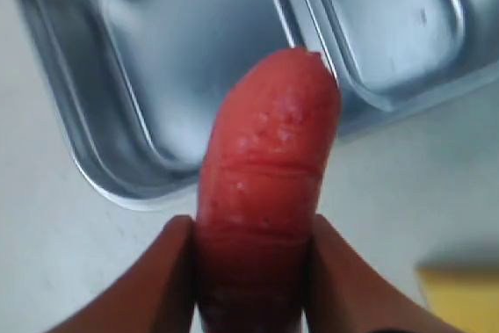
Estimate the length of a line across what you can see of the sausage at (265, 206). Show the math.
Real span ≈ 2.7 cm
Edges: (198, 195), (313, 214)
Span in pixels = √((313 − 198)² + (214 − 195)²) = 117 px
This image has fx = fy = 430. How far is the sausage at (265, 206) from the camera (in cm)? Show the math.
Distance = focal length × real span / span in pixels = 430 × 2.7 / 117 = 9.9 cm
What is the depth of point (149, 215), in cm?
26.2
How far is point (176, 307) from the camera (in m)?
0.07
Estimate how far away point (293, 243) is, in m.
0.09
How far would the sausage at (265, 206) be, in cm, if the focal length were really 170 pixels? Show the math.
Distance = focal length × real span / span in pixels = 170 × 2.7 / 117 = 3.9 cm
